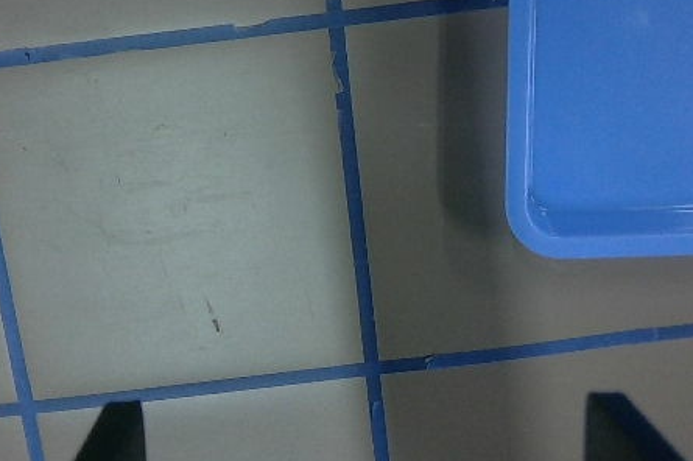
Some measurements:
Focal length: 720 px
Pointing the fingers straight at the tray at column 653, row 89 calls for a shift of 20.9 centimeters to the right and 6.4 centimeters up.
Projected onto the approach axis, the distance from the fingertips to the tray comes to 31.3 centimeters.
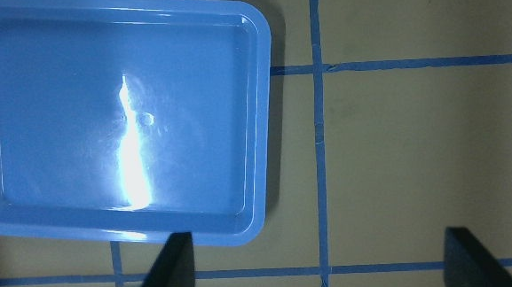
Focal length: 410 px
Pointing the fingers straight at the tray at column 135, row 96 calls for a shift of 18.2 centimeters to the left and 1.6 centimeters up.
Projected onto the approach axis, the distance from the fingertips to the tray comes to 30.7 centimeters.
